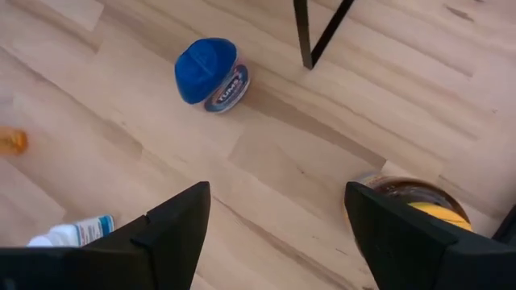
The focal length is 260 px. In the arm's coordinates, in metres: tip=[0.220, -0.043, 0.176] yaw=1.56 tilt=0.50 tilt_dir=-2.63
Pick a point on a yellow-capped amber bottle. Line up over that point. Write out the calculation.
Yellow-capped amber bottle: pixel (13, 136)
Going straight down, the gripper lands at: (310, 174)
Error right in the picture ≈ -0.415 m
Error up in the picture ≈ 0.051 m
Picture right, in the arm's axes = (cos(yaw), sin(yaw)) = (cos(1.56), sin(1.56)) = (0.011, 1.000)
Picture up, in the arm's axes = (-sin(yaw), cos(yaw)) = (-1.000, 0.011)
Move = error right * picture right + error up * picture up = -0.415 * (0.011, 1.000) + 0.051 * (-1.000, 0.011) = (-0.056, -0.414) m
New position = tip + move = (0.220, -0.043) + (-0.056, -0.414) = (0.164, -0.457) m
Distance to move = sqrt((-0.056)^2 + (-0.414)^2) = 0.418 m
Lined up already (within 0.02 m)? 0.418 >= 0.02, so no
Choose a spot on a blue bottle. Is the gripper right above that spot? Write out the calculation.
Blue bottle: pixel (212, 72)
Going straight down, the gripper lands at: (310, 174)
Error right in the picture ≈ -0.079 m
Error up in the picture ≈ 0.092 m
Picture right, in the arm's axes = (cos(yaw), sin(yaw)) = (cos(1.56), sin(1.56)) = (0.011, 1.000)
Picture up, in the arm's axes = (-sin(yaw), cos(yaw)) = (-1.000, 0.011)
Move = error right * picture right + error up * picture up = -0.079 * (0.011, 1.000) + 0.092 * (-1.000, 0.011) = (-0.093, -0.078) m
New position = tip + move = (0.220, -0.043) + (-0.093, -0.078) = (0.127, -0.121) m
Distance to move = sqrt((-0.093)^2 + (-0.078)^2) = 0.121 m
Lined up (within 0.02 m)? 0.121 >= 0.02, so no
